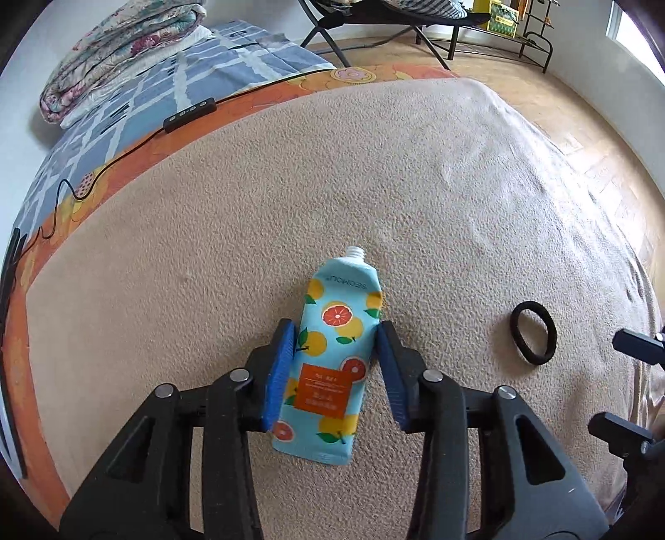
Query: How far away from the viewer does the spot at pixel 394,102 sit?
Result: 19.8 centimetres
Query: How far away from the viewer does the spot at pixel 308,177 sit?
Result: 15.8 centimetres
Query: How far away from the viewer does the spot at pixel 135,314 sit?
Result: 12.0 centimetres
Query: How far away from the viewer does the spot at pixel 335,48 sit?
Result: 69.1 centimetres
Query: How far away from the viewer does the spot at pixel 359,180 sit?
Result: 15.7 centimetres
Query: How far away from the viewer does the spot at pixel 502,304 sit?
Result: 12.1 centimetres
